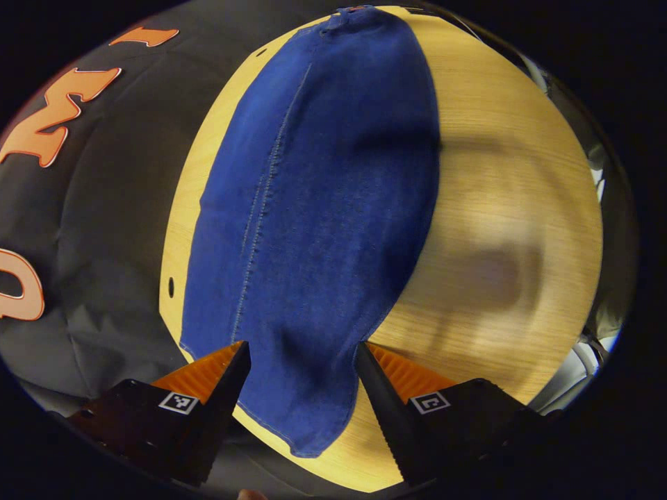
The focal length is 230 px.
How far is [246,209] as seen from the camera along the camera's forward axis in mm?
263

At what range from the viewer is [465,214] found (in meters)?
0.126

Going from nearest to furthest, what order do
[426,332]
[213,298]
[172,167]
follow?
[426,332]
[213,298]
[172,167]

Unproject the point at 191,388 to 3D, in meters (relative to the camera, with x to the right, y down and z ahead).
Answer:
(-0.062, 0.073, 0.067)

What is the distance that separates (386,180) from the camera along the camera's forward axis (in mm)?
159

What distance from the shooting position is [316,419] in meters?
0.164

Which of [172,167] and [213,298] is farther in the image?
[172,167]

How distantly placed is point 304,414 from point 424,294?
0.189 m

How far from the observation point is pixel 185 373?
0.260 ft

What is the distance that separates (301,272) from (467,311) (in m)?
0.142

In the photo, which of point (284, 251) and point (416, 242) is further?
point (284, 251)

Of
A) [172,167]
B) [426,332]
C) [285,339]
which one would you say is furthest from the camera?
[172,167]

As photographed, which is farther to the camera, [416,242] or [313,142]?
[313,142]

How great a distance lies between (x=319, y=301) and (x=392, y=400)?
120mm

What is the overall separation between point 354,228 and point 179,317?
48.5 centimetres

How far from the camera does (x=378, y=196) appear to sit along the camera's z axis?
0.163 m

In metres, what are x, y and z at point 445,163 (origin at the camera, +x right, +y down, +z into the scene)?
(0.082, -0.069, 0.134)

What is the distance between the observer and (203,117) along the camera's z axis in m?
0.501

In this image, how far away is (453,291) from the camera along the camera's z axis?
0.128 metres

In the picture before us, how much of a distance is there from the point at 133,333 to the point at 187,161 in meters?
0.610

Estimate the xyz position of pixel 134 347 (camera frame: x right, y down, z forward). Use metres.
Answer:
(-0.580, 0.337, 0.397)

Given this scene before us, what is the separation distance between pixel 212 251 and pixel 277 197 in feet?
0.544

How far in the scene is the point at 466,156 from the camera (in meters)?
0.124
